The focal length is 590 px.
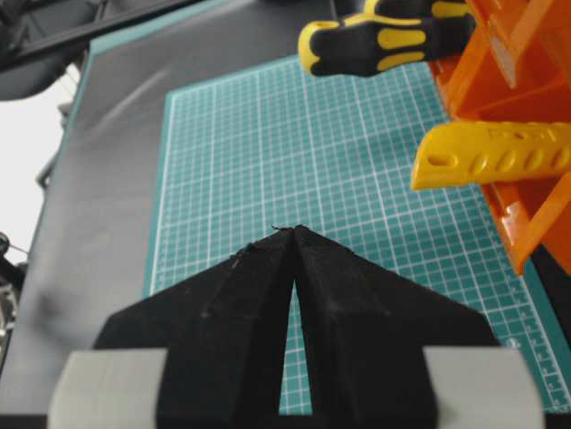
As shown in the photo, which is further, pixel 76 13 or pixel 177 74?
pixel 76 13

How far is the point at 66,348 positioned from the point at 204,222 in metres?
0.149

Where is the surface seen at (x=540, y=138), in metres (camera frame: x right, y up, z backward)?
(0.105, 0.031, -0.242)

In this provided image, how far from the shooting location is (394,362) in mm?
71

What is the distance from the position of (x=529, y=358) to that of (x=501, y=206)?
0.149m

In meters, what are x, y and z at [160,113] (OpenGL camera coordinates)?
(-0.130, 0.105, -0.616)

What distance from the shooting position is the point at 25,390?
448 millimetres

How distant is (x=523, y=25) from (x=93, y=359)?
0.428 feet

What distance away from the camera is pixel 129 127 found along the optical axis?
2.023 ft

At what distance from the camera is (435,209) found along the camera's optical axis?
436 mm

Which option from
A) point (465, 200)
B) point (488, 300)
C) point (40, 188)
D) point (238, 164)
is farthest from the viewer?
point (40, 188)

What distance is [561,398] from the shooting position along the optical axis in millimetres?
327

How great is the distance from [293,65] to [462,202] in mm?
250

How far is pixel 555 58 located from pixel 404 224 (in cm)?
27.0

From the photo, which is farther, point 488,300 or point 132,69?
point 132,69

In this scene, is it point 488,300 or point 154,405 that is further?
point 488,300

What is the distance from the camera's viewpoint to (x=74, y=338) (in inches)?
18.35

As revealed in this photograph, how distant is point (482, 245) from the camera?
40.4 centimetres

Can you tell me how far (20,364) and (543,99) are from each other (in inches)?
16.52

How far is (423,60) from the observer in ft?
0.991

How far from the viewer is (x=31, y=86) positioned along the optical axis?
1.303 metres

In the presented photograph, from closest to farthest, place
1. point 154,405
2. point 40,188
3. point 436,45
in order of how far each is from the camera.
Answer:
point 154,405, point 436,45, point 40,188

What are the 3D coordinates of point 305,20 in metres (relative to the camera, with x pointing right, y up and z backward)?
(0.022, 0.211, -0.643)
